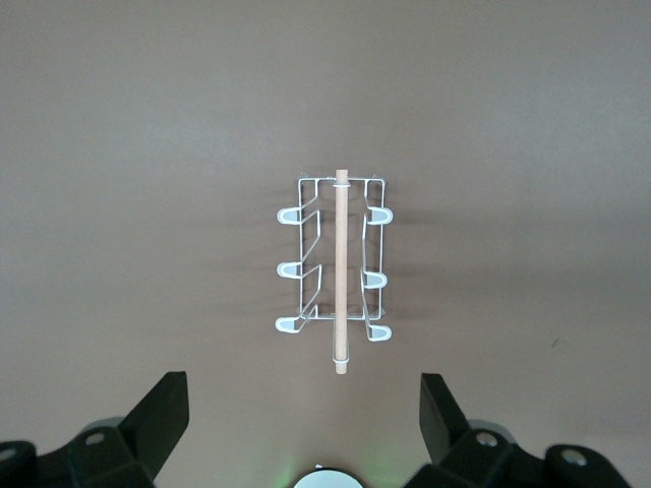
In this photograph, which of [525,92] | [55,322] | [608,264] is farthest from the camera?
[55,322]

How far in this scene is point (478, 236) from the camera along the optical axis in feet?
2.059

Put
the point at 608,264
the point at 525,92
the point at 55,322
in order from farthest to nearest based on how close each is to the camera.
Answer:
the point at 55,322, the point at 608,264, the point at 525,92

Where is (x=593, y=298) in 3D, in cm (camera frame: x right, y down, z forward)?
(43.4, 8.2, 64.1)

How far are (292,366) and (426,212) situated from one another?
34.6 centimetres

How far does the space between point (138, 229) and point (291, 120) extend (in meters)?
0.307

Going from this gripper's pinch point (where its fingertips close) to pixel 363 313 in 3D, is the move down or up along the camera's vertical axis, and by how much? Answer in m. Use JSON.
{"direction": "down", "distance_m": 0.046}

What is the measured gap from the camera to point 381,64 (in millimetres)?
584

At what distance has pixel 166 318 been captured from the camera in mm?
675

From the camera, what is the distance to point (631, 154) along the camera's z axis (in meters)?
0.595

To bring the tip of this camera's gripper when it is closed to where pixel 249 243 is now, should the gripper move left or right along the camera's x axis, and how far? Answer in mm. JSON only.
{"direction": "left", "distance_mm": 118}

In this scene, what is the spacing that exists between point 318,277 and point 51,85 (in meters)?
0.513

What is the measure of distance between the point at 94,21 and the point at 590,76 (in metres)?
0.744

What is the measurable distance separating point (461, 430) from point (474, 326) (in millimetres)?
586

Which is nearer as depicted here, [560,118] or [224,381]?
[560,118]

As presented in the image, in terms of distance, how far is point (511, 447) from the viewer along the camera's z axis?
0.335 ft

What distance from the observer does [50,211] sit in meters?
0.646

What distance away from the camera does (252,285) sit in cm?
65.8

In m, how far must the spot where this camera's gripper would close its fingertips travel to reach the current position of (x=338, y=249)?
0.302

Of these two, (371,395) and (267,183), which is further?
(371,395)

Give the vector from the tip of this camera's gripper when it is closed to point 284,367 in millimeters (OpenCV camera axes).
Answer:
(-67, 145, 521)

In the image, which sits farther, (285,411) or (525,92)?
(285,411)

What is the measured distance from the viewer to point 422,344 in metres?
0.667

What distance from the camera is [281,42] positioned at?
22.96 inches

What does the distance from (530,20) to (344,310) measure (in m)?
0.495

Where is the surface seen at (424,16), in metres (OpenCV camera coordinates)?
(0.140, -0.337, 0.569)

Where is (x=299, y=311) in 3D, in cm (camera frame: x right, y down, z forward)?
(-4.9, 10.6, 66.0)
